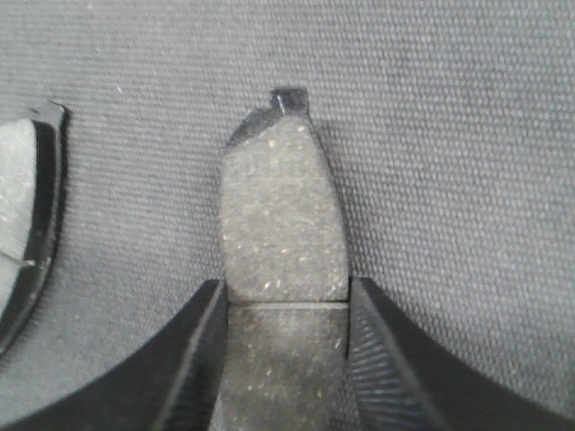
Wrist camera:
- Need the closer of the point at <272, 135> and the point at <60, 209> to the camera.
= point at <272, 135>
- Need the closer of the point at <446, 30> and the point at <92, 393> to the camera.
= point at <92, 393>
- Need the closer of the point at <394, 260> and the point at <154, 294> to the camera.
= point at <394, 260>
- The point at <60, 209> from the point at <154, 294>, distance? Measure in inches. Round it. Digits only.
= 2
